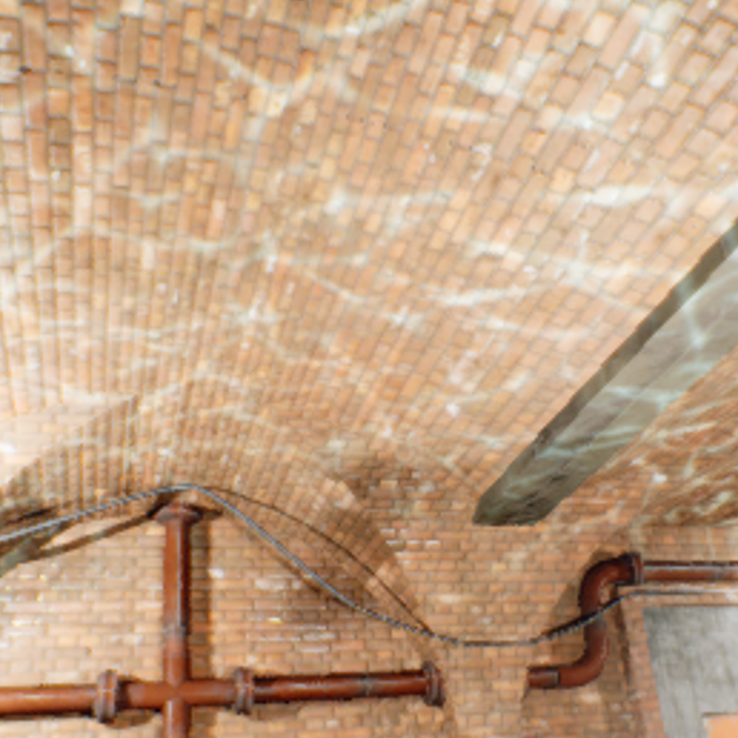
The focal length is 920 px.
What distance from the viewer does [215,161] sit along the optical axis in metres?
4.39

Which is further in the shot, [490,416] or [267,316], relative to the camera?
[490,416]

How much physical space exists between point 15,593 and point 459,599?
11.4 ft

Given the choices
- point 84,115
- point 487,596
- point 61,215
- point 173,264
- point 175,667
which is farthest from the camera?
point 487,596

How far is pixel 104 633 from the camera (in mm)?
7240

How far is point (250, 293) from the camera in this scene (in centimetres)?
526

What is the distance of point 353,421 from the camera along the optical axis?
650cm

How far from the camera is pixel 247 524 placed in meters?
8.00

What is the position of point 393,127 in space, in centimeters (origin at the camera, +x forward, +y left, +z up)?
(423, -13, 106)

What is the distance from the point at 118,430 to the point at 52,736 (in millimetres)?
2388

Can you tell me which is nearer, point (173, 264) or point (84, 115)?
point (84, 115)

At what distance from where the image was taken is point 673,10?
3.60 m

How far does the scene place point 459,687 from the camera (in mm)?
7364

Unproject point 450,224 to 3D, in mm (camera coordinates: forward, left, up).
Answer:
(4727, -434, 712)

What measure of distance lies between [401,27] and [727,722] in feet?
23.4

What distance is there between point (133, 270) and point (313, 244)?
95 centimetres

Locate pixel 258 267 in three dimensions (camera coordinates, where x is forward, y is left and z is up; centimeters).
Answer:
(507, 56, 52)

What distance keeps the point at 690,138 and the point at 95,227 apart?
2826 mm

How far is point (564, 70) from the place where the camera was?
12.8 feet

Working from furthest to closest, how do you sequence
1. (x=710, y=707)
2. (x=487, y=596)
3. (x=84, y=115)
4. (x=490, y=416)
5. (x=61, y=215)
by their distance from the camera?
(x=710, y=707)
(x=487, y=596)
(x=490, y=416)
(x=61, y=215)
(x=84, y=115)

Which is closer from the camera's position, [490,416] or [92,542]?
[490,416]

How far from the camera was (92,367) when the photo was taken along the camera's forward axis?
19.0ft

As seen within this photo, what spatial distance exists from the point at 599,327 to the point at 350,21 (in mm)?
2299
